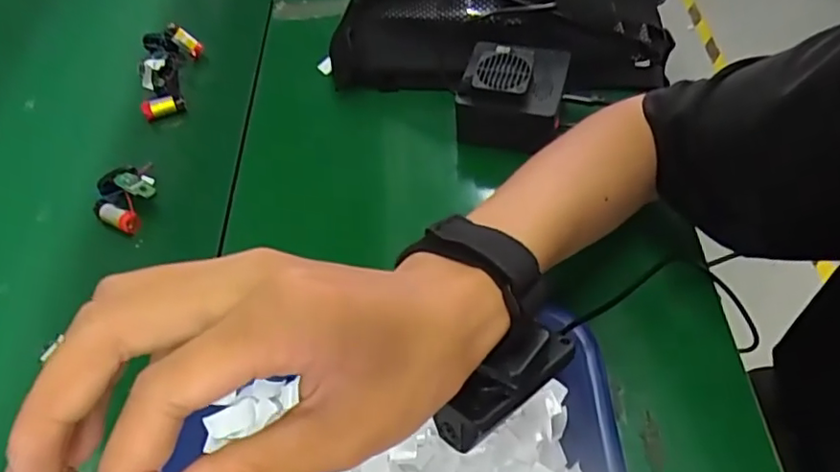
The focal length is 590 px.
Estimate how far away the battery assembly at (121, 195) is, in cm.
46.9
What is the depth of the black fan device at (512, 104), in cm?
46.3
